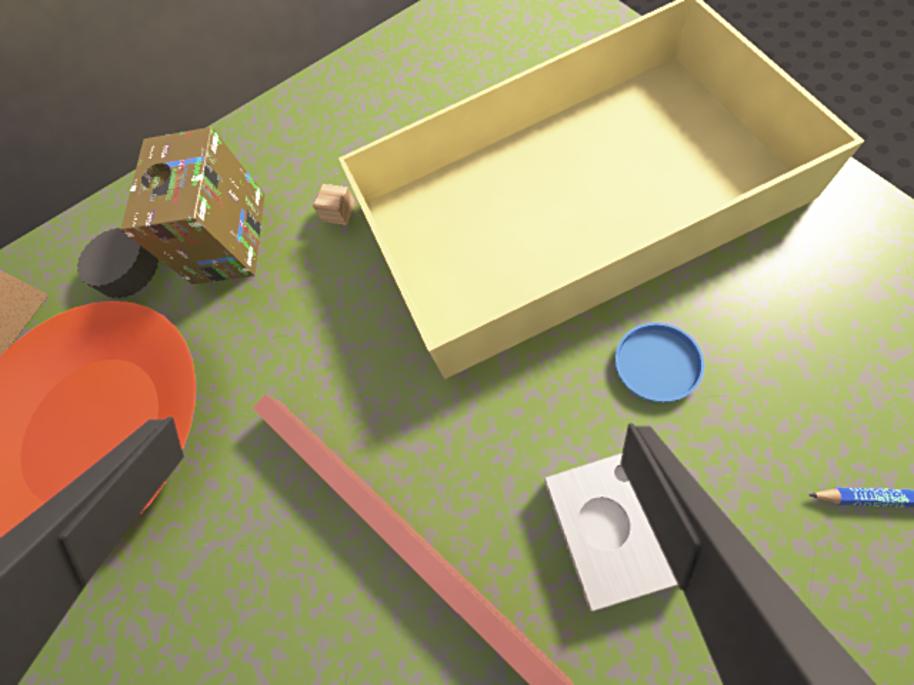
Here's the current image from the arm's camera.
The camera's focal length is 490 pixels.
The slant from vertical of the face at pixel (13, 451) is 67°.
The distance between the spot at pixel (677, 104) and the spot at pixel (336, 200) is 27 centimeters.
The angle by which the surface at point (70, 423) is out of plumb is 90°.
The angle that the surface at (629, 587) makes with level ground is 0°.
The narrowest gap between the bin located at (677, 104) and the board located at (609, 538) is 9 centimeters.
